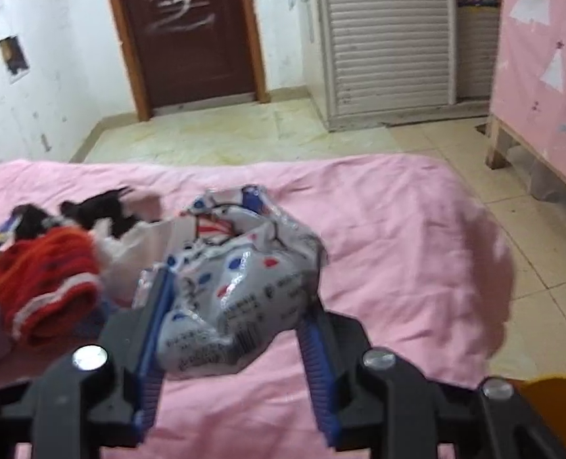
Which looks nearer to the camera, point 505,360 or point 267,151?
point 505,360

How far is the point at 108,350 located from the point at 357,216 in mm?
235

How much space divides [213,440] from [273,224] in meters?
0.12

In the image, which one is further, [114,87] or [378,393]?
[114,87]

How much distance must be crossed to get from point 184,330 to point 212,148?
7.032 feet

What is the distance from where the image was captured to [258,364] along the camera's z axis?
0.696 feet

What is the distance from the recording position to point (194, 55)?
2.42 m

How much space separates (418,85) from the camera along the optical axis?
2036mm

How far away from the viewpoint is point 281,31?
2.35 metres

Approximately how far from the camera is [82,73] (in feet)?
7.51

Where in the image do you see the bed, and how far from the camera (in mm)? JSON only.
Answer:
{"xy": [391, 234], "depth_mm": 271}

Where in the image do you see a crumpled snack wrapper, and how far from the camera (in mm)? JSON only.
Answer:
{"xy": [240, 280], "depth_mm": 96}

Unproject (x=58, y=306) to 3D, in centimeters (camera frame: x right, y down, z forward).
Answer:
(-12.1, 4.5, 19.4)

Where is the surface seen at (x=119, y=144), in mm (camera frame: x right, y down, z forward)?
(-1007, -517, 2320)

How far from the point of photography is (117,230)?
30.4 cm

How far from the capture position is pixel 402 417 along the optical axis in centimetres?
6.7

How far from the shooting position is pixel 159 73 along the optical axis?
2462mm

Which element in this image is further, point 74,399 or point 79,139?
point 79,139

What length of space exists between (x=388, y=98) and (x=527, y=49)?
92.0 centimetres
